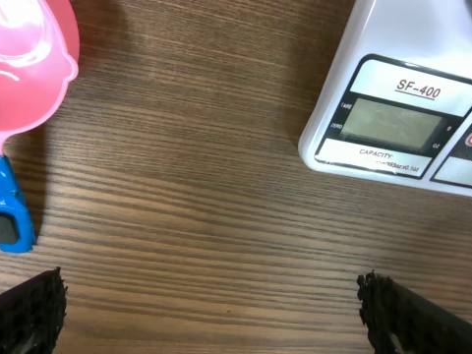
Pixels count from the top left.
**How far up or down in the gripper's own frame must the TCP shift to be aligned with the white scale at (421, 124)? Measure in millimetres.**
27 up

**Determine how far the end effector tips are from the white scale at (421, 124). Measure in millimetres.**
132

